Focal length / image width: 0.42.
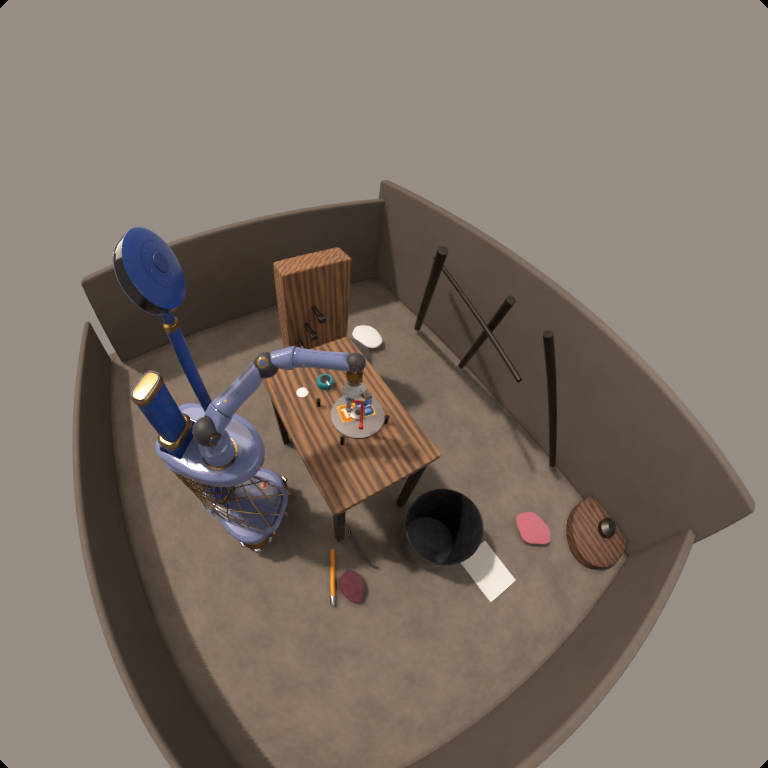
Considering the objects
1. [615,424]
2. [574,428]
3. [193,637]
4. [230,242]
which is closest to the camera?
[193,637]

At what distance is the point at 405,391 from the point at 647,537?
7.710ft

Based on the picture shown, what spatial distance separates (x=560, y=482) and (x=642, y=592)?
1160 millimetres

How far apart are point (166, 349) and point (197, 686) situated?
112.34 inches

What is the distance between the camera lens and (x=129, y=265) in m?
0.601

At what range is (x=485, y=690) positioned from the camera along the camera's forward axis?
1280 millimetres

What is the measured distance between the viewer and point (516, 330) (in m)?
2.292

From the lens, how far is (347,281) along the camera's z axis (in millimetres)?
2018

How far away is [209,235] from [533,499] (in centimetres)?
336.6

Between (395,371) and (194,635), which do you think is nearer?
(194,635)

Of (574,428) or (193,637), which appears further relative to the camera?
(574,428)

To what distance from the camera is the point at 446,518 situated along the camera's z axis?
1.951 metres

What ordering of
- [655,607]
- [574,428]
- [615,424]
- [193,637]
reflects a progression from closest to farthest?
[655,607]
[193,637]
[615,424]
[574,428]

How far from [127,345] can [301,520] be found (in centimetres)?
234.2

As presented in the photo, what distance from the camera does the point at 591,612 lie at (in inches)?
61.23

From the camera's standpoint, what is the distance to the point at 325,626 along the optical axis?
150.6 centimetres

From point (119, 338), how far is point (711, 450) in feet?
15.109

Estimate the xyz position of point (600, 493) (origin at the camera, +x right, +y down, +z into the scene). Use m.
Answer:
(1.677, 0.848, 2.021)

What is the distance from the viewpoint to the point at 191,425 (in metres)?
1.208

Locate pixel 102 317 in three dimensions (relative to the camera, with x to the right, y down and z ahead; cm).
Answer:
(-248.6, -58.7, 205.6)

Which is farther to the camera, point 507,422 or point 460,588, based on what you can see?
point 507,422

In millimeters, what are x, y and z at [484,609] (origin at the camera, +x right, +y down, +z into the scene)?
(640, 1436, 1647)

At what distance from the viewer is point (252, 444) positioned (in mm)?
1248
